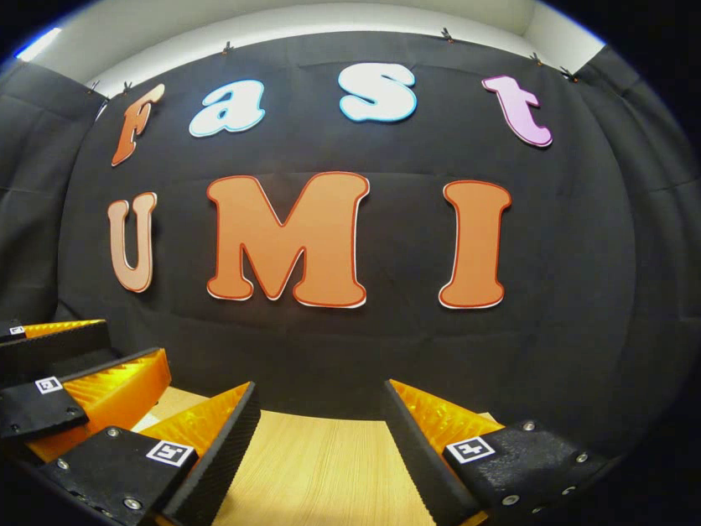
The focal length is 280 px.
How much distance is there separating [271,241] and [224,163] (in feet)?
0.836

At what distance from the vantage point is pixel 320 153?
0.533 metres

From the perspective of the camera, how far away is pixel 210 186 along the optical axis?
21.31 inches

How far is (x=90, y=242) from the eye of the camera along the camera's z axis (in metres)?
0.576

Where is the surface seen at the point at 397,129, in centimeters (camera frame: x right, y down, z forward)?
(11.2, -33.2, 52.2)

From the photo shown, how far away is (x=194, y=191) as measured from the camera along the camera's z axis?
54.5cm

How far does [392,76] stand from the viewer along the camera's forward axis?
1.706ft

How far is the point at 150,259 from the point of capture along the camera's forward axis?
54.9cm

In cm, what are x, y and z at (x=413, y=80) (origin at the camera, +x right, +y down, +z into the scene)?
(17.9, -51.4, 51.4)

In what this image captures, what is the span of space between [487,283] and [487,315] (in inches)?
3.29

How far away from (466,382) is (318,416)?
1.300ft

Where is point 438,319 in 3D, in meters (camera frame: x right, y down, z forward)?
(0.192, 0.134, 0.543)

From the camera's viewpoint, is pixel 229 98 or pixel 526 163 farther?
pixel 229 98

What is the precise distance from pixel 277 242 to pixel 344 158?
0.247 metres

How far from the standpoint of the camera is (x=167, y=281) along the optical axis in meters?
0.560

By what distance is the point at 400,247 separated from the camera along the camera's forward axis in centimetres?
53.2

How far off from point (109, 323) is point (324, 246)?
2.540 ft

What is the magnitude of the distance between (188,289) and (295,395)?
0.404 metres

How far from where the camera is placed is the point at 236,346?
576 mm
